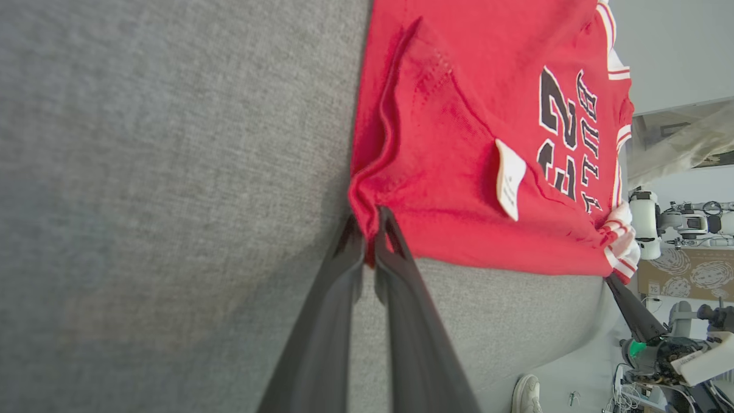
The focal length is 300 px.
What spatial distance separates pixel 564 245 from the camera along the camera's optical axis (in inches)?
9.07

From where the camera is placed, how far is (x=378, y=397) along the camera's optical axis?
0.402 feet

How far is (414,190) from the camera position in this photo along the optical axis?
11.8cm

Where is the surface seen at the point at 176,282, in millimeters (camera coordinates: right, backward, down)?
(-46, -70, 19)

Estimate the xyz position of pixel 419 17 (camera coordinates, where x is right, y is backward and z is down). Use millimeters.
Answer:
(21, -116, -76)

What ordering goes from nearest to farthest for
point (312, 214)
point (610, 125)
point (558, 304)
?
point (312, 214) → point (558, 304) → point (610, 125)

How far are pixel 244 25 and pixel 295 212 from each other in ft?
0.169

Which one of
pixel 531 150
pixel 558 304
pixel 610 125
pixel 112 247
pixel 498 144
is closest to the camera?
pixel 112 247

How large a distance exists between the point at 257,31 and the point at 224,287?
68mm

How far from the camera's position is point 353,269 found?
3.04 inches

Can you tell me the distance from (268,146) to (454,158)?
0.276 ft

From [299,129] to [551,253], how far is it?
0.208 metres

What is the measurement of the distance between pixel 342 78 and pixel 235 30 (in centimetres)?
3.3

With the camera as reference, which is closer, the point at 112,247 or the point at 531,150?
the point at 112,247

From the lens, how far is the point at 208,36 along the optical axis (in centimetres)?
6.8

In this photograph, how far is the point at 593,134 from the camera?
26.9 cm

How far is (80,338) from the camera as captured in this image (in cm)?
5.9

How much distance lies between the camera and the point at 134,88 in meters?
0.060

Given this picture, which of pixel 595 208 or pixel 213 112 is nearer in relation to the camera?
pixel 213 112

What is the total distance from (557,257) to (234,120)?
0.238 metres

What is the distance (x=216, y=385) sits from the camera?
80mm

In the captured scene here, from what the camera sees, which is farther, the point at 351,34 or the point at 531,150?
the point at 531,150

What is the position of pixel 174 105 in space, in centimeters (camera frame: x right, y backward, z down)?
(-4.4, -6.5, -2.3)
